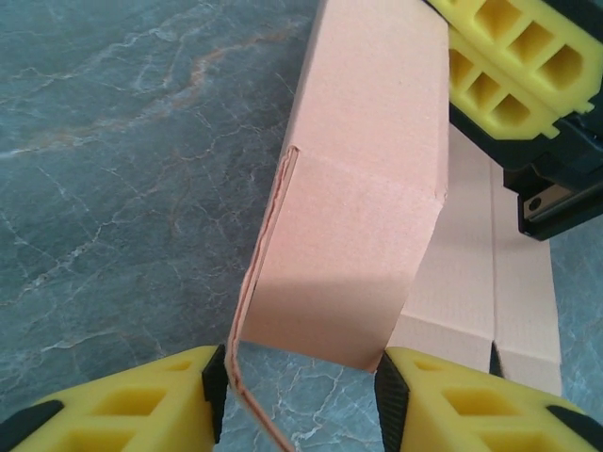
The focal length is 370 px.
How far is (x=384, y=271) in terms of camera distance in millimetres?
87

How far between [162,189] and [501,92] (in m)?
0.138

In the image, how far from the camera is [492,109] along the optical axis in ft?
0.402

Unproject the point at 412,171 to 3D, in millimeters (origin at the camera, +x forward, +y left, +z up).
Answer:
(83, -26, 12)

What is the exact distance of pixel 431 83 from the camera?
0.321 ft

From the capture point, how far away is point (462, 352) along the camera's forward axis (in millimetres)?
194

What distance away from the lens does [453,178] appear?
240mm

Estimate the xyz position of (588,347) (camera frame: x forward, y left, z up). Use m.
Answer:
(0.239, -0.190, -0.079)

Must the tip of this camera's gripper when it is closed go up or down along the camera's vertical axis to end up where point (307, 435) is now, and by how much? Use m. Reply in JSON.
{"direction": "down", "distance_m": 0.054}

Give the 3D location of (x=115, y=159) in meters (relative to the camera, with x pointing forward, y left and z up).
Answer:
(0.163, 0.080, 0.030)

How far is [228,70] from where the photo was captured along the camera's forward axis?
7.96 inches

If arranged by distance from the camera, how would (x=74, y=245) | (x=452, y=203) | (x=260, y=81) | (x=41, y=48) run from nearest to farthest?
(x=74, y=245) < (x=41, y=48) < (x=260, y=81) < (x=452, y=203)

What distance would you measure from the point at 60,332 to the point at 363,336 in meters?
0.112

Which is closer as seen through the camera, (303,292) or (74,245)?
(303,292)

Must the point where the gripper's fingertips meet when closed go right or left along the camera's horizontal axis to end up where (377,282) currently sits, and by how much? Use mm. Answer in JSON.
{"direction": "right", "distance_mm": 18}

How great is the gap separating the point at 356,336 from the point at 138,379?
0.051 m

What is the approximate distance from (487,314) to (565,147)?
0.122 meters

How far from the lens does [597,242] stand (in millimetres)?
282

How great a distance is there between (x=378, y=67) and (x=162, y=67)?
135 millimetres

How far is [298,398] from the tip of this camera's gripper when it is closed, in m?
0.077

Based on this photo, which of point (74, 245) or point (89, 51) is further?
point (89, 51)

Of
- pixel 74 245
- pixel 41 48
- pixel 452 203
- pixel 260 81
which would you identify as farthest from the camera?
pixel 452 203

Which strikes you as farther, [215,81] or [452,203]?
[452,203]

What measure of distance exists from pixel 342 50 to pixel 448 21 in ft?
0.139

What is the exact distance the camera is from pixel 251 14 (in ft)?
0.729

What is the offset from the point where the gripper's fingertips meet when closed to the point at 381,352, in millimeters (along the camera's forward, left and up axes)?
(3, -21, 2)

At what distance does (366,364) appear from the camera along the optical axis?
98 millimetres
